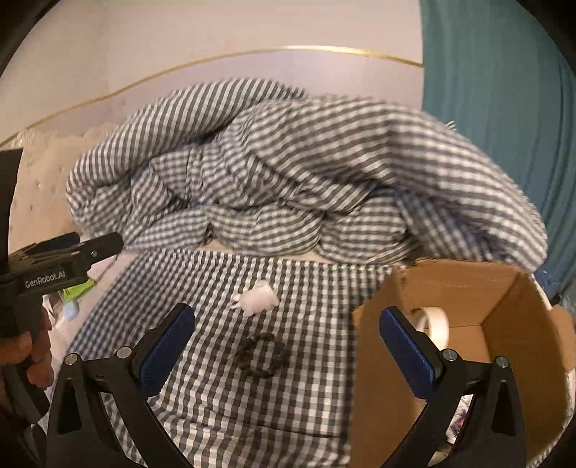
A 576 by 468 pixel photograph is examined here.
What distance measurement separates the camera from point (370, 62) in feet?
2.70

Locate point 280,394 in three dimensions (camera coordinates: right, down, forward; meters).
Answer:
(-0.011, 0.210, 0.255)

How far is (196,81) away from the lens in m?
0.98

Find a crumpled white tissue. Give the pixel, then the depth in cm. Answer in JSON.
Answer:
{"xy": [257, 299], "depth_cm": 35.8}

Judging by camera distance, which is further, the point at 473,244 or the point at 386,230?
the point at 386,230

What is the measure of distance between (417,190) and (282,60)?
42.24 inches

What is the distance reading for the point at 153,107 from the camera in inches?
13.57

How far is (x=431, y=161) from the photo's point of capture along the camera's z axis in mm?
251

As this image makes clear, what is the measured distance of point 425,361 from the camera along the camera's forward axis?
6.3 centimetres

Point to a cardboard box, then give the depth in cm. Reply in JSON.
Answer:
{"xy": [464, 284], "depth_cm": 24.0}

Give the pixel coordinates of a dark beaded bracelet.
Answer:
[262,356]

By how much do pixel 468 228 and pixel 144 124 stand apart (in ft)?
2.03

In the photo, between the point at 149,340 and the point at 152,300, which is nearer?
the point at 149,340

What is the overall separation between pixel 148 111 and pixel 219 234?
32.6 cm

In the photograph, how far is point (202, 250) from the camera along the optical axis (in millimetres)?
491

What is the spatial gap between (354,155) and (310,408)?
374 millimetres

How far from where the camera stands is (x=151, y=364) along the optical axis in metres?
0.06

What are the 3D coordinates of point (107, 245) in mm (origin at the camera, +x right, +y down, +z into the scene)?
(-140, 3, 131)

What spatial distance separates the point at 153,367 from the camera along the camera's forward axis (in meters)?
0.06

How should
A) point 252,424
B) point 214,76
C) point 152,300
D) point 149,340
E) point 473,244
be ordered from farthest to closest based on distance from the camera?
1. point 214,76
2. point 152,300
3. point 473,244
4. point 252,424
5. point 149,340
